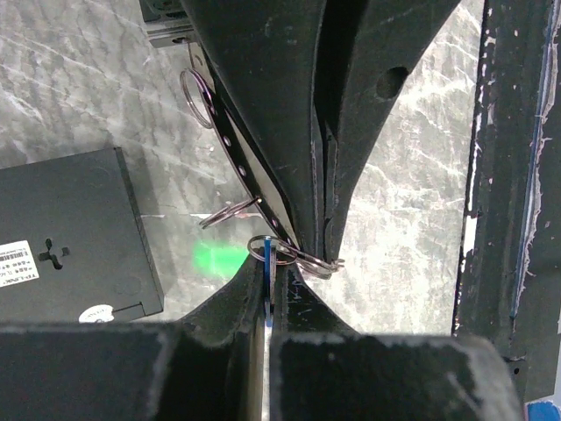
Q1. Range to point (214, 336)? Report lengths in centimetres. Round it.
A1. 7 cm

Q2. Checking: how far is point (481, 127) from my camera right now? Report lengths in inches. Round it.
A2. 12 in

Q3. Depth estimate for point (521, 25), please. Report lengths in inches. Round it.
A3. 12 in

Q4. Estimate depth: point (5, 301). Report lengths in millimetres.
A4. 203 mm

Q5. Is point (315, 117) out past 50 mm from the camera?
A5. yep

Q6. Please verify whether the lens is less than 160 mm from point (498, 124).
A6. nope

